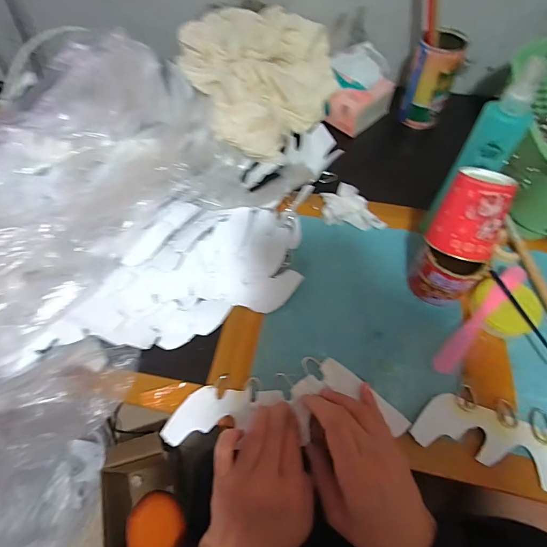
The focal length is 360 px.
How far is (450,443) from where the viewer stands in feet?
1.12

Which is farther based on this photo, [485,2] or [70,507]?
[70,507]

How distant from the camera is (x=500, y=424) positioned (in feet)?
1.13

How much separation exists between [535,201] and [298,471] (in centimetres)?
39.1

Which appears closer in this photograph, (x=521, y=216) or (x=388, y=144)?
(x=521, y=216)

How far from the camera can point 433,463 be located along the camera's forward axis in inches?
13.26

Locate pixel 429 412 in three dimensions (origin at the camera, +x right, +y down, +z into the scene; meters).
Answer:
(0.154, 0.136, 0.351)

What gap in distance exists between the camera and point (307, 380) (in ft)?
1.21

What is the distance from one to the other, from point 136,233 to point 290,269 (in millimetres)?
178

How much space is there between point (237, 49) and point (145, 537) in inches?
26.44

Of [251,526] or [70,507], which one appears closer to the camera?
[251,526]

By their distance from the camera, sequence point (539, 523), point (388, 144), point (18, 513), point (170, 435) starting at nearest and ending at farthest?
point (170, 435), point (539, 523), point (388, 144), point (18, 513)

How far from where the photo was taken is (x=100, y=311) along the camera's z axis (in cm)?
37.4

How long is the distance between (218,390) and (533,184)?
41.8 cm

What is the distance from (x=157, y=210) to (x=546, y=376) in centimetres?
45.2

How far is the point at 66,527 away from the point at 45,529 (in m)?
0.05

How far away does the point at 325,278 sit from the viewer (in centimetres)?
43.5

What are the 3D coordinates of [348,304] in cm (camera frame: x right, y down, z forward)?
(8.7, 3.5, 41.4)

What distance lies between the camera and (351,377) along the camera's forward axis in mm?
366

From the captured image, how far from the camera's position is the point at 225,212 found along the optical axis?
41.8 centimetres

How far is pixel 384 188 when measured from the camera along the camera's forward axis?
700mm

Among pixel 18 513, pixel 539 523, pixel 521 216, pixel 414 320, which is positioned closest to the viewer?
pixel 414 320

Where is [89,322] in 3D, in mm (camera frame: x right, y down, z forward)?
(-187, 50, 368)
